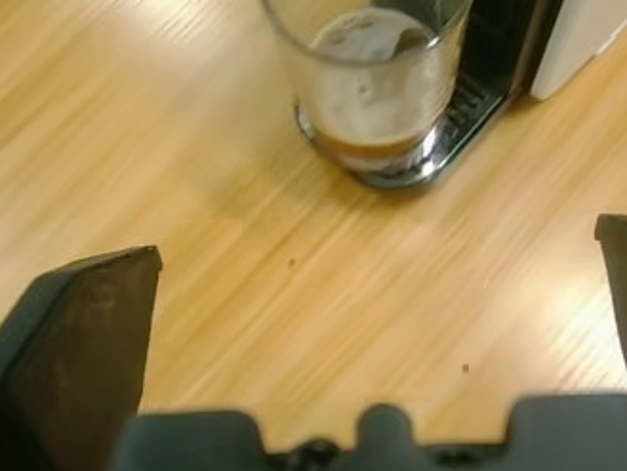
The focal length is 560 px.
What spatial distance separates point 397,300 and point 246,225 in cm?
8.3

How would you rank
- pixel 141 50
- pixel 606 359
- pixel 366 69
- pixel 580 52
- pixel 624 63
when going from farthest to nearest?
1. pixel 141 50
2. pixel 624 63
3. pixel 580 52
4. pixel 606 359
5. pixel 366 69

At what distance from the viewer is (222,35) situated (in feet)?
1.071

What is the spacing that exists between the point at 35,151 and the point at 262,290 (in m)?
0.145

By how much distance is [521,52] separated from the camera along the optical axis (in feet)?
0.768

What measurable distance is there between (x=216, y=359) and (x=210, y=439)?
21.6cm

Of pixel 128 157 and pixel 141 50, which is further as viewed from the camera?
pixel 141 50

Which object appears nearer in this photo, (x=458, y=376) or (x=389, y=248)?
(x=458, y=376)

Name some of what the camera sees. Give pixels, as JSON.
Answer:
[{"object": "clear glass", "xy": [368, 31]}]

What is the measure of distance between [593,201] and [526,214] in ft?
0.108

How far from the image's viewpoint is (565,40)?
0.772 ft

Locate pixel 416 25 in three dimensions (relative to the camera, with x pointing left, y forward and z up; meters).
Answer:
(-0.042, 0.236, 0.085)

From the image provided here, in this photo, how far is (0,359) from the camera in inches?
3.12

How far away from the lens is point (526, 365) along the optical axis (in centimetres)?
24.2

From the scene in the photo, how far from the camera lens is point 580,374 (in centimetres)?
23.7

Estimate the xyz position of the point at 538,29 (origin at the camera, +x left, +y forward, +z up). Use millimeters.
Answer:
(-92, 230, 84)

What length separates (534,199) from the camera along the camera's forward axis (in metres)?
0.268

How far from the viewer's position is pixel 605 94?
281 mm
